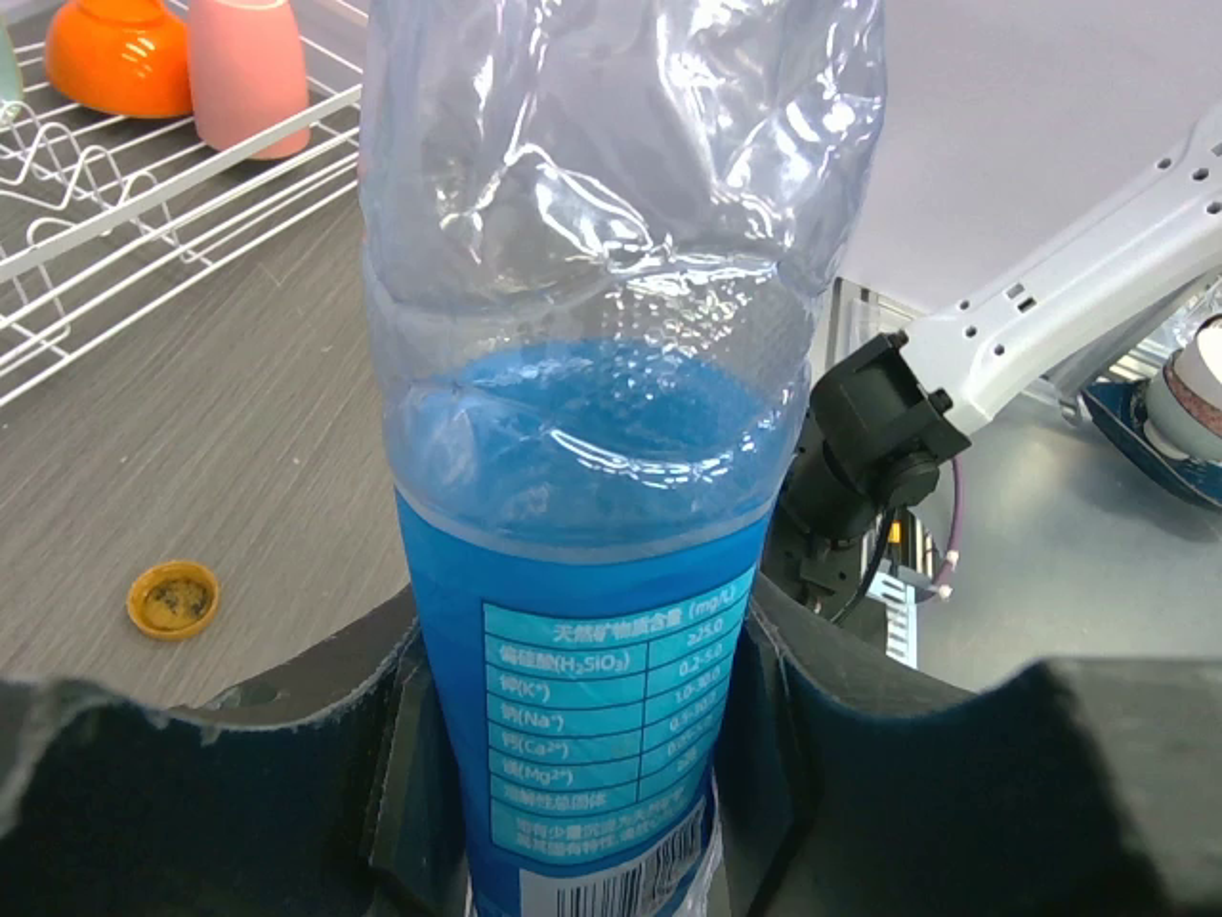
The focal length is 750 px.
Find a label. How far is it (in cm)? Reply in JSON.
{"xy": [604, 705], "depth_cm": 8.0}
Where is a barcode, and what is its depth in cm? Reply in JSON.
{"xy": [634, 889], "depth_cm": 9.6}
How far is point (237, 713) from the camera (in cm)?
6.5
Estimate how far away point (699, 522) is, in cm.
7.4
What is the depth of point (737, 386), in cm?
7.5
